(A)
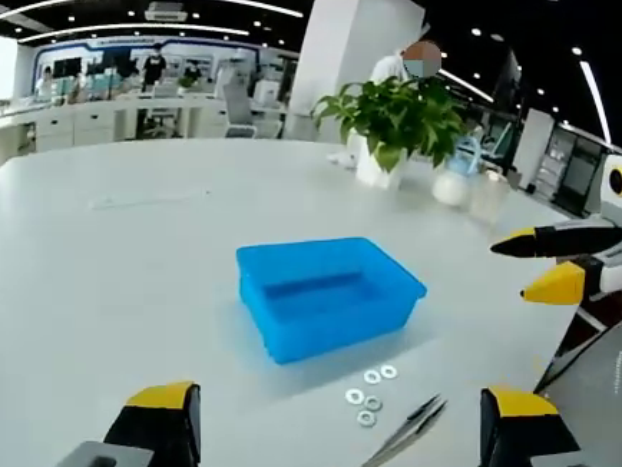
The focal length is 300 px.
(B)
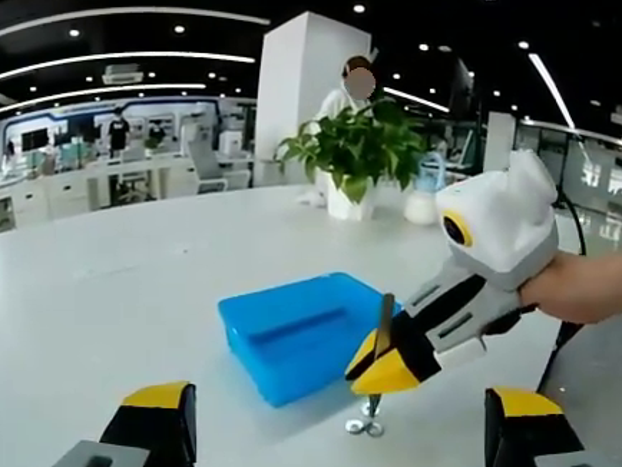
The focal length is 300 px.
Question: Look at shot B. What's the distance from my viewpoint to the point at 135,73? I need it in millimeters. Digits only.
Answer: 4285

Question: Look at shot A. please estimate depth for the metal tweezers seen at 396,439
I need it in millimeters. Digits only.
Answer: 190

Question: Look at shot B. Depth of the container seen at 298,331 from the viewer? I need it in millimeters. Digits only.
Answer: 343

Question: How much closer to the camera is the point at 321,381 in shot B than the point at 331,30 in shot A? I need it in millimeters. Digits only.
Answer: 2576

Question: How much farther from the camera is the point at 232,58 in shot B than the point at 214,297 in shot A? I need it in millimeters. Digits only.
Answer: 4042

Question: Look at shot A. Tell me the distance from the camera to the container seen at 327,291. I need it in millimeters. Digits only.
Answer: 352

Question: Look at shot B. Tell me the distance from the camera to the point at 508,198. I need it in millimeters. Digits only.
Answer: 152

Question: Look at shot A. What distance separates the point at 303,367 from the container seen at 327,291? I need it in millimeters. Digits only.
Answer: 117

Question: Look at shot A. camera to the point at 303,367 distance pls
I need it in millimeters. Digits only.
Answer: 249

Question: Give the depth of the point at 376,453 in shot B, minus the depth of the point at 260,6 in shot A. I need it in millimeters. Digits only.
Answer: -3726

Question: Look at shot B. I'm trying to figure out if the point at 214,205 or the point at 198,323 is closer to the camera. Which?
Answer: point at 198,323

